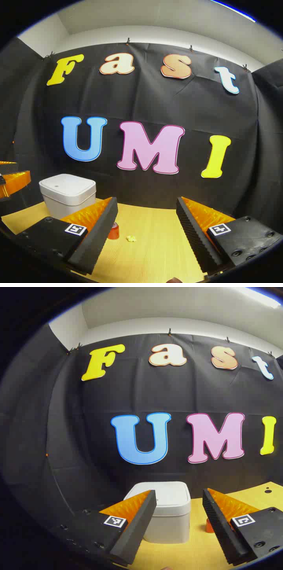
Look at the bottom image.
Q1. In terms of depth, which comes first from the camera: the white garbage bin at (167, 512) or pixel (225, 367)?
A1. white garbage bin at (167, 512)

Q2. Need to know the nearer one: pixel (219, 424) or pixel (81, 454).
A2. pixel (219, 424)

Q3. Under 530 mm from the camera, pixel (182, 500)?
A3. yep

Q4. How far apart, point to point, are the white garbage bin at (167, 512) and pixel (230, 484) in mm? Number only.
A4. 618

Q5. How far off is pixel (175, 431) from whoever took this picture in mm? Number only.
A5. 647

